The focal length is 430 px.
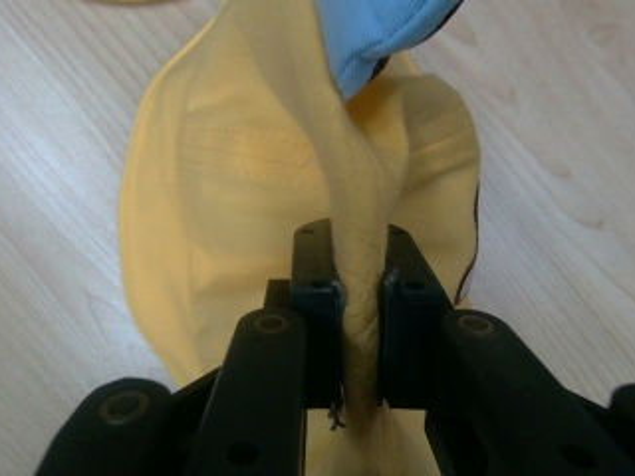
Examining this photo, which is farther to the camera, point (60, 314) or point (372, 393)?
point (60, 314)

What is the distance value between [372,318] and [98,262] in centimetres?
16.4

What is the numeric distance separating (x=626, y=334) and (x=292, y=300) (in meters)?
0.240

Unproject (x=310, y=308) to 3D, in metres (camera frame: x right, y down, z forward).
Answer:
(-0.001, 0.013, 0.079)

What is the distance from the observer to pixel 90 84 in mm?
194

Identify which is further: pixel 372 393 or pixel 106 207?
pixel 106 207

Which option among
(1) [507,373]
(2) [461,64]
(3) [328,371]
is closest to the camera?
(1) [507,373]

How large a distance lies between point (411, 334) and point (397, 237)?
0.031 m

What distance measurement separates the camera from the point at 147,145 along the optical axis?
192 mm

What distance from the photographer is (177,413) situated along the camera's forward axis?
0.060 m

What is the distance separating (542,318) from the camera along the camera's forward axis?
0.761 feet

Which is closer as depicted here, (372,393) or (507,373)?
(507,373)

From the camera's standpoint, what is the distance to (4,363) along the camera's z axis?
19.9 cm

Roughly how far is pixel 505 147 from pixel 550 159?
26 mm

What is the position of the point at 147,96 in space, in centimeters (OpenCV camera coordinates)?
(-7.8, -6.5, 19.5)

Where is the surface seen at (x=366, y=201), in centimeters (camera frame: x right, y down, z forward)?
(0.9, -0.7, 8.5)

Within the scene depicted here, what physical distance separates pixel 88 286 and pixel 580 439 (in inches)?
8.08

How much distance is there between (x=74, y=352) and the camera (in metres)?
0.203

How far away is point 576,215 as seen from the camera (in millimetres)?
230

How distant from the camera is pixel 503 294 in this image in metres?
0.228

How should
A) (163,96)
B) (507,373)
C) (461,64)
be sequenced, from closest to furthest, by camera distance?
(507,373) < (163,96) < (461,64)

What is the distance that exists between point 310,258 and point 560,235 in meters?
0.191

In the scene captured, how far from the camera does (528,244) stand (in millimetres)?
228
